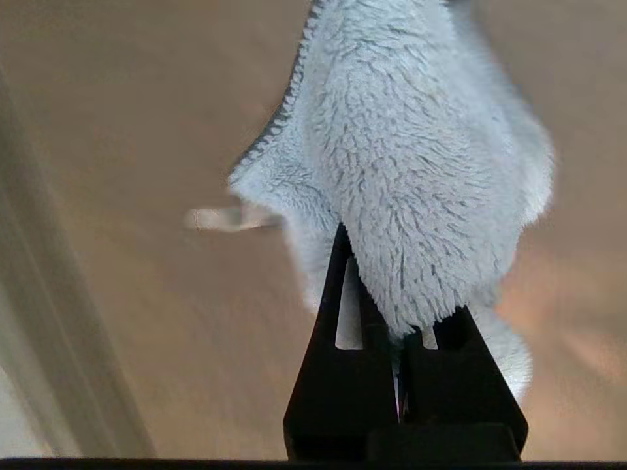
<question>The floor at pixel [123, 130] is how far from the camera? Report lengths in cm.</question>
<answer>26.5 centimetres</answer>
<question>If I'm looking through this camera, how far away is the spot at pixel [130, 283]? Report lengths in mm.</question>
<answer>312 millimetres</answer>
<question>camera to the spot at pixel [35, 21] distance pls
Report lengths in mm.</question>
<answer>252 millimetres</answer>
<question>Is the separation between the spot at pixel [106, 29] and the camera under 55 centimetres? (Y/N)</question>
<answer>Y</answer>
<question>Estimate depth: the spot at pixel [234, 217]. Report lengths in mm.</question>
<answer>272 millimetres</answer>
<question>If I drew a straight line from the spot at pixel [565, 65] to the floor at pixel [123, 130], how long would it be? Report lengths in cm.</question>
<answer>25.0 centimetres</answer>
